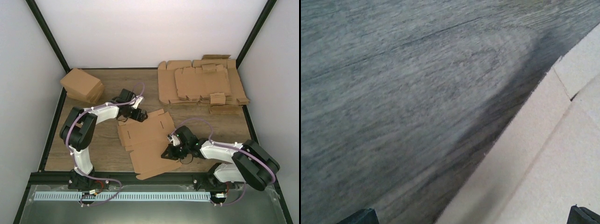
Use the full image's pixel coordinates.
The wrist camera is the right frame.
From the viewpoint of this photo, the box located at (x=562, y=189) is 0.14 metres away.
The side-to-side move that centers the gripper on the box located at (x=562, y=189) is 0.06 metres to the right.
